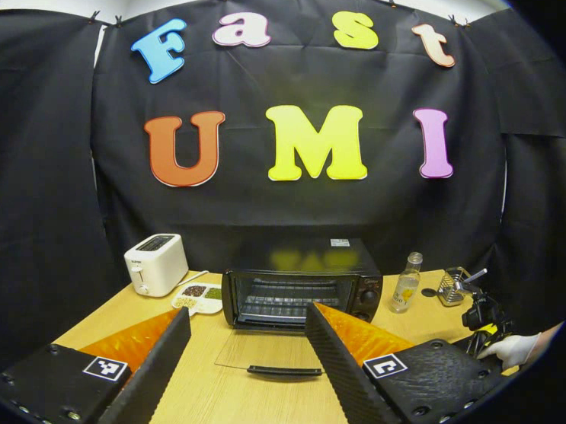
How far back from the lens is the surface at 439,106?
Answer: 732 millimeters
I'd like the distance from the camera to the surface at 192,151.
Answer: 807 millimeters
I'd like to know the distance between the surface at 70,110 and the surface at 323,119.
Answer: 944 millimeters
How far into the scene is the surface at 46,188, counting from the camera?
Answer: 518 millimeters
Along the viewing direction, how far away is the surface at 70,110?
Answer: 555 millimeters
How far is the surface at 96,48 away from the surface at 439,106?
Answer: 1464 millimeters
